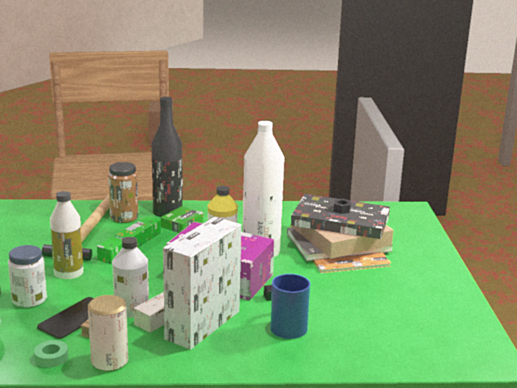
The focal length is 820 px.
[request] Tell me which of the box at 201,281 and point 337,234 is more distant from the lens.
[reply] point 337,234
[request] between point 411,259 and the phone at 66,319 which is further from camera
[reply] point 411,259
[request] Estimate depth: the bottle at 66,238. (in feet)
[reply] 6 ft
